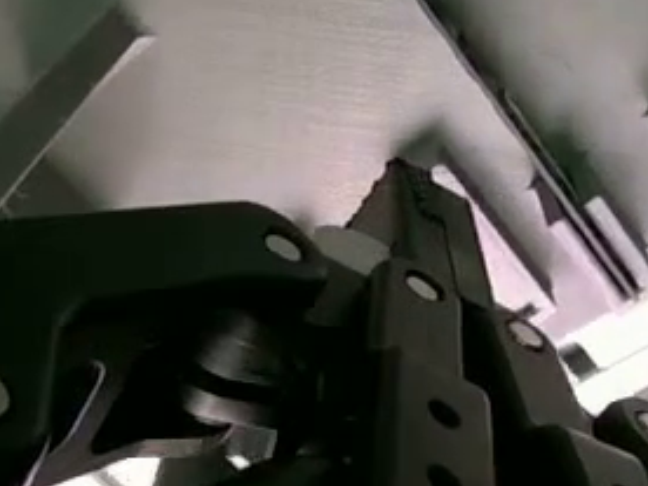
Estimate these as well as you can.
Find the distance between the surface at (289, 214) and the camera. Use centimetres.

26.0 centimetres, roughly.

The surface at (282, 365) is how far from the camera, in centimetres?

Roughly 11.5 centimetres.

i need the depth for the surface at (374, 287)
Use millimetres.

It's roughly 121 millimetres from the lens.

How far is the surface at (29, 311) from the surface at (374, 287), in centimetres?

My estimate is 4.7 centimetres.

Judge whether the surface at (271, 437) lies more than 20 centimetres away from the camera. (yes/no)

No

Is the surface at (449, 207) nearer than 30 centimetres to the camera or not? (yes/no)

Yes

